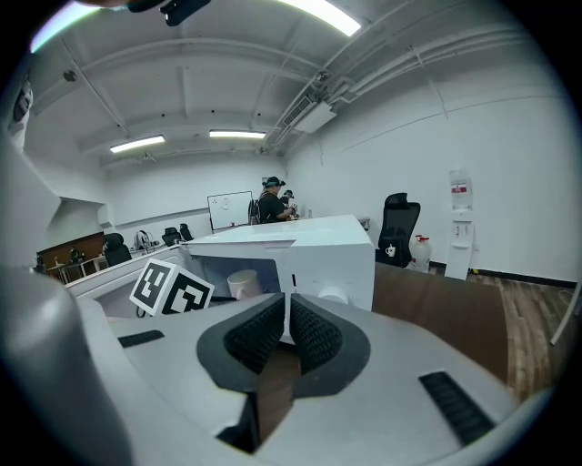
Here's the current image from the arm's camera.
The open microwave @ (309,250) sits 155 millimetres from the camera.
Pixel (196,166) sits 3253 millimetres from the camera.
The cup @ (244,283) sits 299 millimetres from the camera.
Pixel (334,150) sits 2678 millimetres from the camera.
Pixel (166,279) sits 119 millimetres from the camera.
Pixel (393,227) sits 1364 millimetres from the camera.
